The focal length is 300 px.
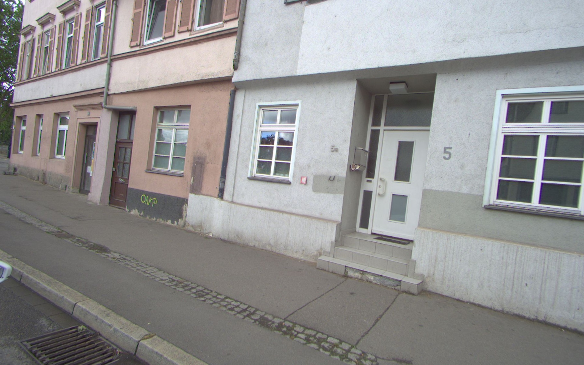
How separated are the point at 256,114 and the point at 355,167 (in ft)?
8.69

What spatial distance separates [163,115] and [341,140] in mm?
5710

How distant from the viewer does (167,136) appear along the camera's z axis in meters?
8.55

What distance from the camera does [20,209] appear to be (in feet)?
24.7

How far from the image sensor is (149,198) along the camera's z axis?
8549 millimetres

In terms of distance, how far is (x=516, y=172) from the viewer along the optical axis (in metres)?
4.36

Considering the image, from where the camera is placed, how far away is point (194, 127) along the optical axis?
778 cm

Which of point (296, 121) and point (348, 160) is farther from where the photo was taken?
point (296, 121)

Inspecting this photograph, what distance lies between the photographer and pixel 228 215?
695 cm

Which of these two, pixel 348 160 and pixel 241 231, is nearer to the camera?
pixel 348 160

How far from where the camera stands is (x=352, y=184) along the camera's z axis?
5.89m

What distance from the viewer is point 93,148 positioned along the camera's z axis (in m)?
11.5

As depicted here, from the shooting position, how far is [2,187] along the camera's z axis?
10522mm

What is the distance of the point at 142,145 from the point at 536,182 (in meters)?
9.21

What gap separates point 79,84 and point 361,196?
11.3m

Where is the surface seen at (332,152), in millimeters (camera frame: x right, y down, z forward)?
(758, -717, 5815)

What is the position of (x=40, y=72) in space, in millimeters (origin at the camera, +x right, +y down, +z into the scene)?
(-11543, -5195, 13701)

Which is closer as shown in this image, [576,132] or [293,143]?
[576,132]

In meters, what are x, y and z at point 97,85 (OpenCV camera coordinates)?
(-6.76, -3.49, 10.36)

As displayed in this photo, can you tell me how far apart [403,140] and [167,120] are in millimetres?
6479

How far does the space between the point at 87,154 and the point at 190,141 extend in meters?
5.79

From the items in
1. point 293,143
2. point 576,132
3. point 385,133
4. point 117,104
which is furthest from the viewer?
point 117,104

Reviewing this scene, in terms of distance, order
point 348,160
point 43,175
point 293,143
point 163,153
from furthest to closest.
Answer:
point 43,175 → point 163,153 → point 293,143 → point 348,160
